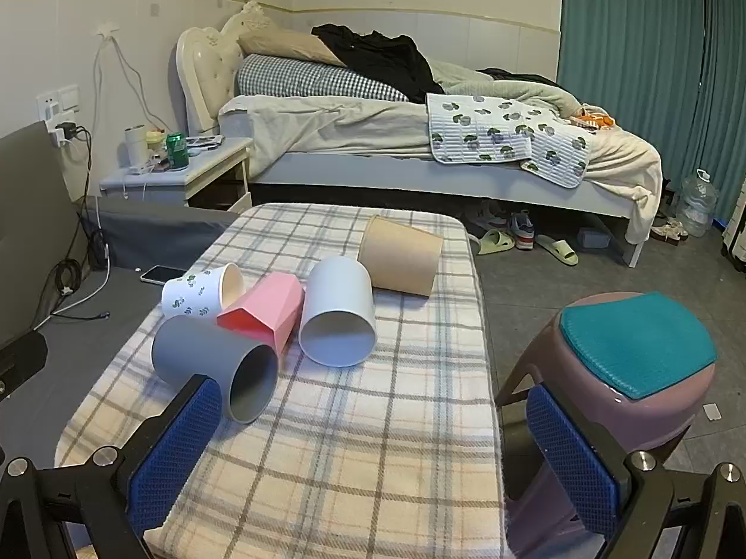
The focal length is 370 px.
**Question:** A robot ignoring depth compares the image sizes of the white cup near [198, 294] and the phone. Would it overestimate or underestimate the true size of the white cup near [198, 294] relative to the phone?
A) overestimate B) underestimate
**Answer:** A

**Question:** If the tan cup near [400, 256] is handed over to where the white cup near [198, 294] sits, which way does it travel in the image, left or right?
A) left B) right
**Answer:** A

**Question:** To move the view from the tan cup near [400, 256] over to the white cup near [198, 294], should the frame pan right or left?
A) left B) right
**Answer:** A

